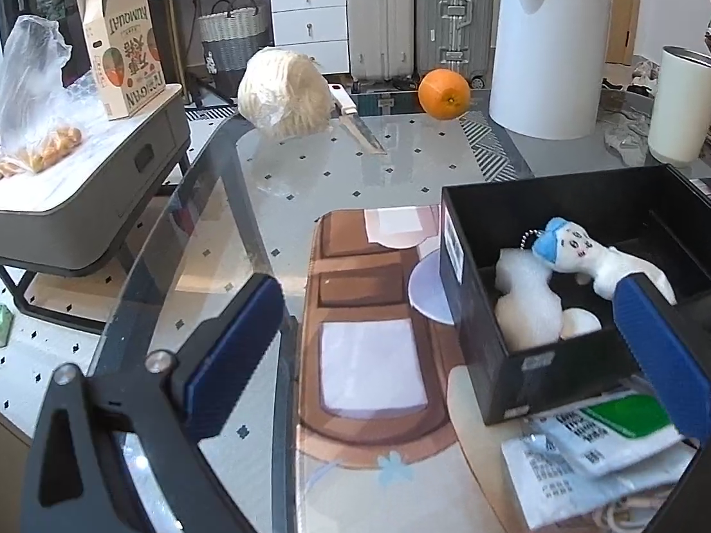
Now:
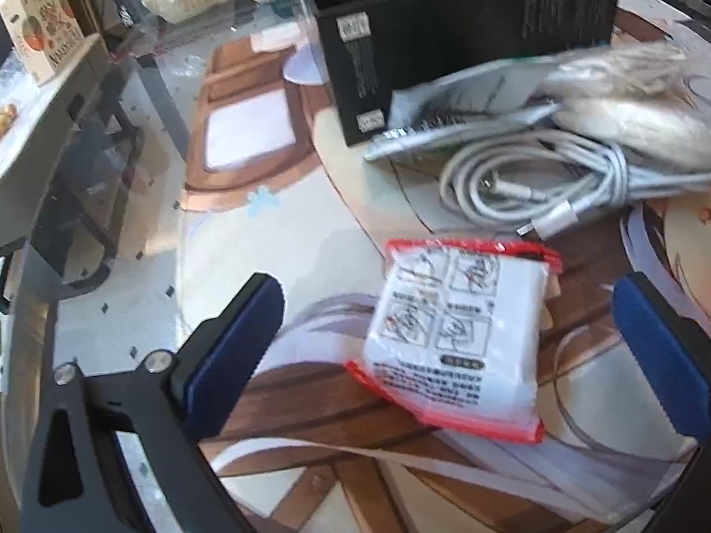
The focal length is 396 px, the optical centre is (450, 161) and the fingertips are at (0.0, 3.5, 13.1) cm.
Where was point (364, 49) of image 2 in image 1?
[538, 374]
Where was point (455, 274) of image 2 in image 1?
out of view
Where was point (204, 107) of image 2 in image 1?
[314, 309]
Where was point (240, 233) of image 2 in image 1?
[372, 499]
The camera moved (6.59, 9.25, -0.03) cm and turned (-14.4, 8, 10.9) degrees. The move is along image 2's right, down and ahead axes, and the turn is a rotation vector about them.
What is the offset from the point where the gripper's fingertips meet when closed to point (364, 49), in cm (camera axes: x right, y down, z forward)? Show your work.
Match in image 1: (538, 374)
Lens distortion: too large to triangulate
Depth: about 17.2 cm
Right of the camera: about -3.9 cm
Down from the camera: about -5.1 cm
From the fingertips = (right, down, depth) - fingertips = (-3.9, -5.1, 17.2) - (0.0, 3.5, 13.1) = (-3.9, -8.6, 4.1) cm
Between the fingers? no
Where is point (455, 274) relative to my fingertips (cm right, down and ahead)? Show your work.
Match in image 1: out of view, so can't triangulate
Depth: about 12.0 cm
Right of the camera = (x - centre x) * depth / focal length = (455 - 450) * 12.0 / 396 = 0.2 cm
Down from the camera = (y - centre y) * depth / focal length = (274 - 161) * 12.0 / 396 = 3.4 cm
From the fingertips = (right, down, depth) - fingertips = (0.2, 3.4, 12.0) - (0.0, 3.5, 13.1) = (0.2, -0.1, -1.1) cm
Between the fingers? yes
